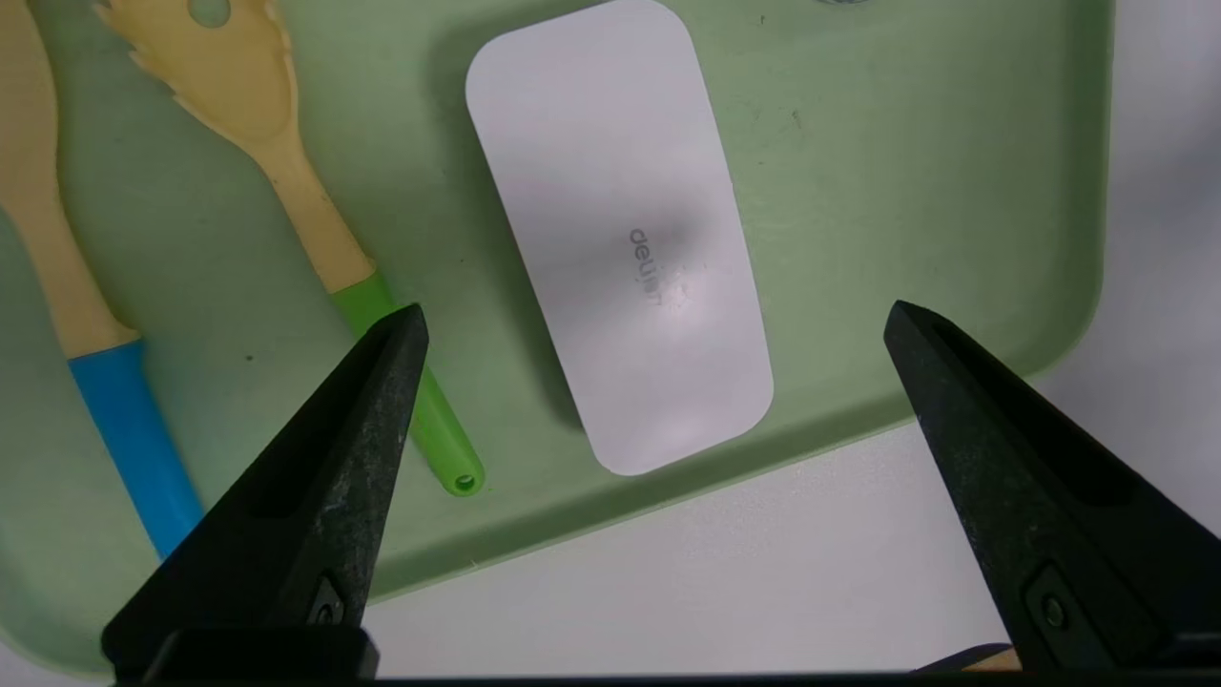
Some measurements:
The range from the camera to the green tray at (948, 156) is 21.3 centimetres.
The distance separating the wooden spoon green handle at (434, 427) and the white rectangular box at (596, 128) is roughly 10.0 centimetres.
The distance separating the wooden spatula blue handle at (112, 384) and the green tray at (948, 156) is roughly 26.7 centimetres.
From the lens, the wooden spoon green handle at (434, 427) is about 18.9 centimetres away.
